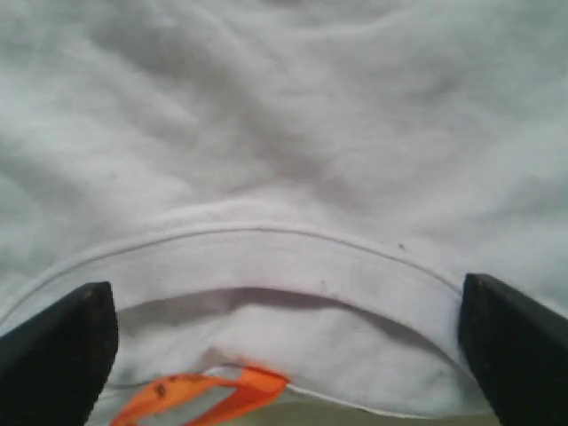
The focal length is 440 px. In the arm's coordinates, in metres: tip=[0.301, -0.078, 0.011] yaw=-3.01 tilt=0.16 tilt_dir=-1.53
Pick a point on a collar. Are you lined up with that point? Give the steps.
Collar: at (267, 257)
Where the gripper would land: (286, 287)
Error right in the picture: about -0.006 m
Error up in the picture: about 0.009 m
Picture right, in the arm's axes = (cos(yaw), sin(yaw)) = (cos(-3.01), sin(-3.01)) = (-0.991, -0.131)
Picture up, in the arm's axes = (-sin(yaw), cos(yaw)) = (0.131, -0.991)
Move = error right * picture right + error up * picture up = -0.006 * (-0.991, -0.131) + 0.009 * (0.131, -0.991) = (0.007, -0.008) m
New position = tip + move = (0.301, -0.078) + (0.007, -0.008) = (0.308, -0.086) m
Distance to move = sqrt(0.007^2 + (-0.008)^2) = 0.011 m
Lined up (within 0.02 m)? 0.011 < 0.02, so yes
